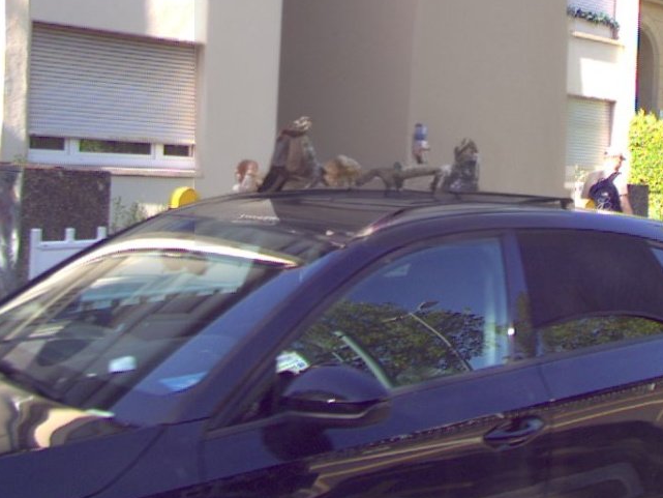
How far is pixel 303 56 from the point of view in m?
15.7

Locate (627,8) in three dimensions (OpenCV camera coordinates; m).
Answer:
(5.82, -4.54, 19.92)

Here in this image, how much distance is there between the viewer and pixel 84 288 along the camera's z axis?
3.53 metres

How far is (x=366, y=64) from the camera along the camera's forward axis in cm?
1659

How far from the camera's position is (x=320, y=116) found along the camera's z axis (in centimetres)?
1605

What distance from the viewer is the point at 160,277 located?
2.93 metres

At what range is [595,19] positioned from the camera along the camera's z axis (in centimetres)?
1956

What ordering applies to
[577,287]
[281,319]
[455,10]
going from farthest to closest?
[455,10], [281,319], [577,287]

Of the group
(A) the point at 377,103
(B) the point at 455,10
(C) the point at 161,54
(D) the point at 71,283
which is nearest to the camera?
(D) the point at 71,283

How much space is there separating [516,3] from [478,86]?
1571 mm

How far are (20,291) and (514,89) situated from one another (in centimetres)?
1571

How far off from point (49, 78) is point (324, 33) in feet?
13.9

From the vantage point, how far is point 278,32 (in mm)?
15449

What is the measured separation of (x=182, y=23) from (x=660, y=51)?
12.9 metres

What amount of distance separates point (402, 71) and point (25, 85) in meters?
6.99

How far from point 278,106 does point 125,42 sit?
9.80ft

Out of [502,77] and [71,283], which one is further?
[502,77]

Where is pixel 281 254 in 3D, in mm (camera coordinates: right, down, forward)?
(-131, 13, 2749)

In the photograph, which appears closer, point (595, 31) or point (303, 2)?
point (303, 2)

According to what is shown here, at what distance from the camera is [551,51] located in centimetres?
1857

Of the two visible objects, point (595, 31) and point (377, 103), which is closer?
point (377, 103)

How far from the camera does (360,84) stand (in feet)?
56.0

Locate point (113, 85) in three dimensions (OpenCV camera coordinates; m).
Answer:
(-2.80, -2.03, 13.17)
